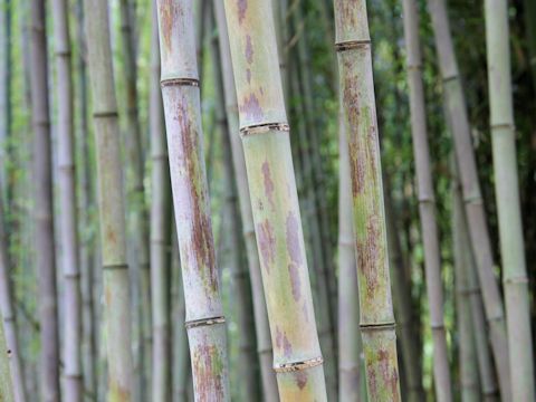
object length the bamboo ring joint at pixel (298,365) = 7 centimeters
